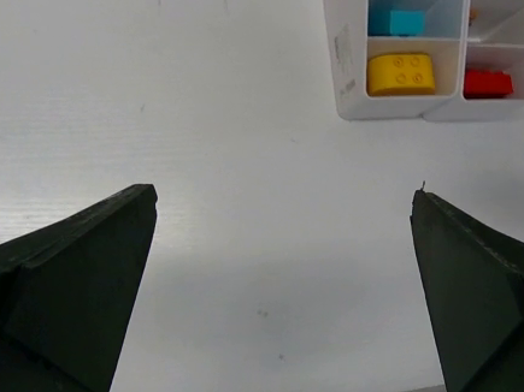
For the fingers to line up with the lego at pixel <394, 75>, the hand should shift 9.0cm to the right.
Along the tool axis, the lego at pixel <394, 75> sits beyond the tool tip by 24.3cm.
